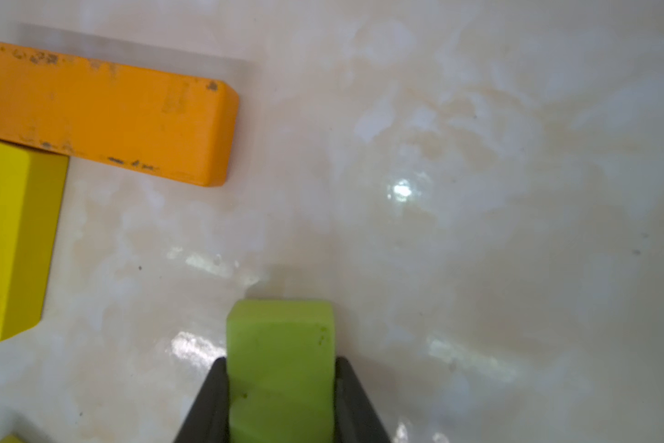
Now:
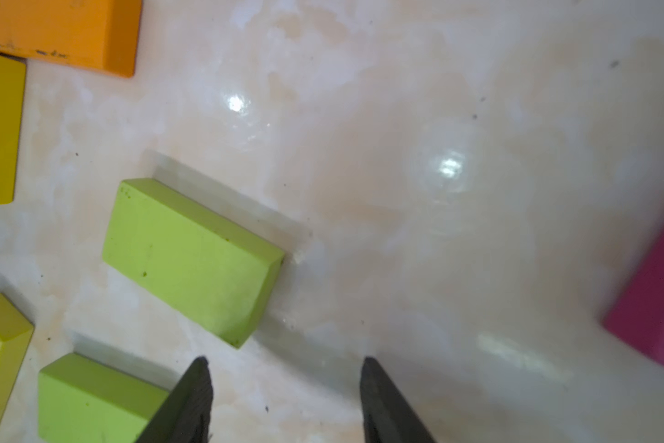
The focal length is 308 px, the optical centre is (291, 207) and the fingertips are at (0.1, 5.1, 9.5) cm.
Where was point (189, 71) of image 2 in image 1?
[298, 182]
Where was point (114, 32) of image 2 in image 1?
[221, 142]
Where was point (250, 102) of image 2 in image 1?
[377, 220]
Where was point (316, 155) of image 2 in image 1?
[459, 282]
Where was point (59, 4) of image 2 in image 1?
[147, 106]
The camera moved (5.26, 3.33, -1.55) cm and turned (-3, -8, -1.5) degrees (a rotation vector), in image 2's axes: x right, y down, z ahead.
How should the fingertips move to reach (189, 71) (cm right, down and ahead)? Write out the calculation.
Same point in image 1: (298, 182)
Lens distortion: small
Without the rotation = (298, 182) rotated by (3, 8, 1.5) degrees = (343, 166)
Shift in x = 343 - 189 = 154 px
Pixels from centre = 343 - 291 = 52 px
Depth = (focal length * move right - pixels from centre * move ahead) / shift = (308 * 5.26 - 52 * (-1.55)) / 154 = (1620.08 - (-80.6)) / 154 = 1700.68 / 154 = 11.0 cm
Right of the camera ~ -3.6 cm
Down from the camera ~ -4.5 cm
Offset = (right, down, depth) - fingertips = (-3.6, -4.5, 11.0) - (0.1, 5.1, 9.5) = (-3.7, -9.6, 1.5) cm
Is that point where the fingertips would close? no
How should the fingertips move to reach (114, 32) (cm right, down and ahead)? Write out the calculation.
Same point in image 1: (221, 142)
Lens distortion: small
Without the rotation = (221, 142) rotated by (3, 8, 1.5) degrees = (266, 125)
Shift in x = 266 - 114 = 152 px
Pixels from centre = 266 - 291 = -25 px
Depth = (focal length * move right - pixels from centre * move ahead) / shift = (308 * 5.26 - (-25) * (-1.55)) / 152 = (1620.08 - 38.75) / 152 = 1581.33 / 152 = 10.4 cm
Right of the camera ~ -6.0 cm
Down from the camera ~ -5.5 cm
Offset = (right, down, depth) - fingertips = (-6.0, -5.5, 10.4) - (0.1, 5.1, 9.5) = (-6.1, -10.6, 0.9) cm
Is that point where the fingertips would close? no
